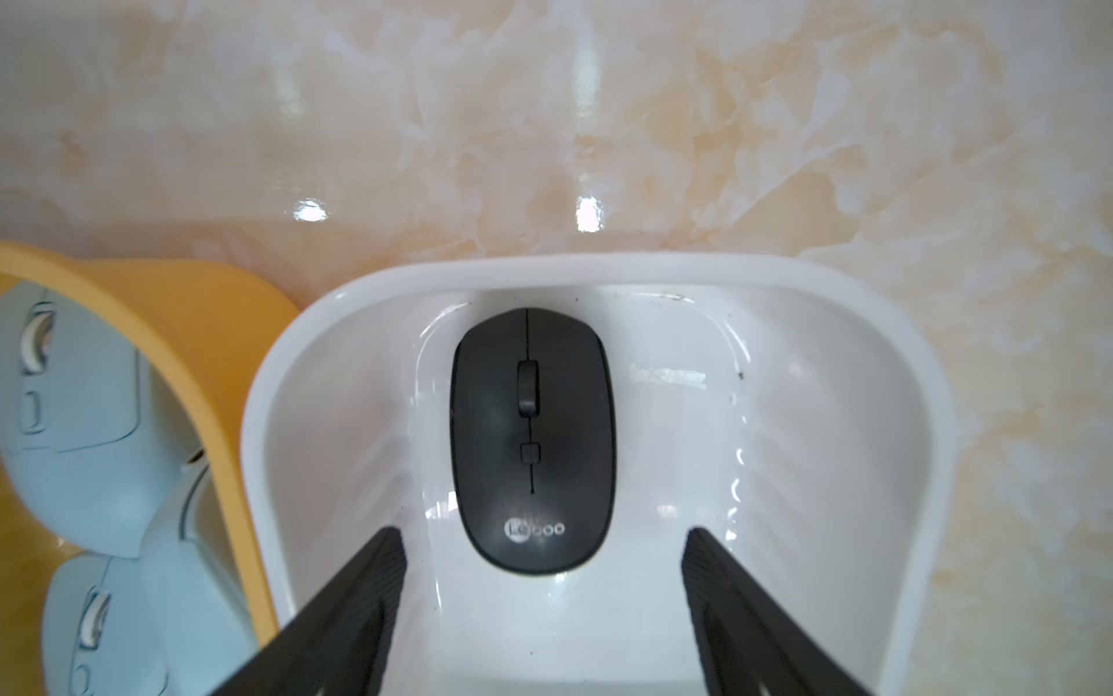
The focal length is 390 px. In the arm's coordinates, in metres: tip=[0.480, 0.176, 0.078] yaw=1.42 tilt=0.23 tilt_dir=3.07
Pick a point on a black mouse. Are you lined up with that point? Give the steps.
Black mouse: at (531, 439)
Spot straight below the gripper: (548, 475)
Gap right in the picture ≈ -0.005 m
Gap up in the picture ≈ 0.011 m
Picture right, in the arm's axes = (cos(yaw), sin(yaw)) = (cos(1.42), sin(1.42)) = (0.150, 0.989)
Picture up, in the arm's axes = (-sin(yaw), cos(yaw)) = (-0.989, 0.150)
Move = gap right × picture right + gap up × picture up = -0.005 × (0.150, 0.989) + 0.011 × (-0.989, 0.150) = (-0.012, -0.003) m
Goal = tip + move = (0.480, 0.176) + (-0.012, -0.003) = (0.468, 0.173) m
Distance to move = √((-0.012)² + (-0.003)²) = 0.012 m
Lined up (within 0.02 m)? 0.012 < 0.02, so yes
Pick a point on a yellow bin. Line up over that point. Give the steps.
Yellow bin: at (181, 312)
Spot straight below the gripper: (548, 475)
Gap right in the picture ≈ -0.090 m
Gap up in the picture ≈ 0.053 m
Picture right, in the arm's axes = (cos(yaw), sin(yaw)) = (cos(1.42), sin(1.42)) = (0.150, 0.989)
Picture up, in the arm's axes = (-sin(yaw), cos(yaw)) = (-0.989, 0.150)
Move = gap right × picture right + gap up × picture up = -0.090 × (0.150, 0.989) + 0.053 × (-0.989, 0.150) = (-0.066, -0.081) m
Goal = tip + move = (0.480, 0.176) + (-0.066, -0.081) = (0.414, 0.095) m
Distance to move = √((-0.066)² + (-0.081)²) = 0.104 m
Lined up already (within 0.02 m)? 0.104 ≥ 0.02, so no
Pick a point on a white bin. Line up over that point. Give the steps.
White bin: at (601, 269)
Spot straight below the gripper: (548, 475)
Gap right in the picture ≈ 0.010 m
Gap up in the picture ≈ 0.065 m
Picture right, in the arm's axes = (cos(yaw), sin(yaw)) = (cos(1.42), sin(1.42)) = (0.150, 0.989)
Picture up, in the arm's axes = (-sin(yaw), cos(yaw)) = (-0.989, 0.150)
Move = gap right × picture right + gap up × picture up = 0.010 × (0.150, 0.989) + 0.065 × (-0.989, 0.150) = (-0.063, 0.020) m
Goal = tip + move = (0.480, 0.176) + (-0.063, 0.020) = (0.417, 0.196) m
Distance to move = √((-0.063)² + 0.020²) = 0.066 m
Lined up already (within 0.02 m)? 0.066 ≥ 0.02, so no
